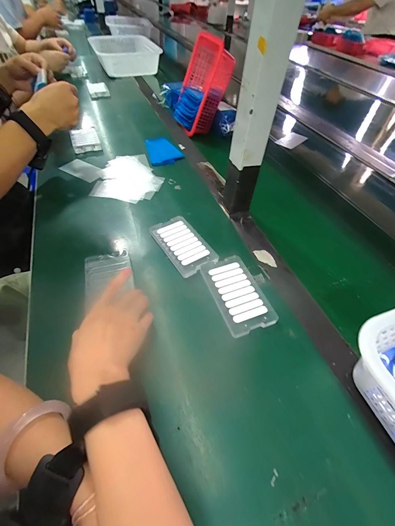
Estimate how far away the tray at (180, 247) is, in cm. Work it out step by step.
Edge pixels: (159, 223), (196, 273)
True size ≈ 10.7 cm
Size in the image = √((196 − 159)² + (273 − 223)²) = 62 px
Focal length ≈ 240 px
Depth = focal length × true size ÷ size in the image = 240 × 10.7 ÷ 62 = 41.4 cm
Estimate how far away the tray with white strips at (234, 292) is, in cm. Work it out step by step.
Edge pixels: (222, 259), (256, 328)
True size ≈ 11.3 cm
Size in the image = √((256 − 222)² + (328 − 259)²) = 77 px
Depth = focal length × true size ÷ size in the image = 240 × 11.3 ÷ 77 = 35.2 cm
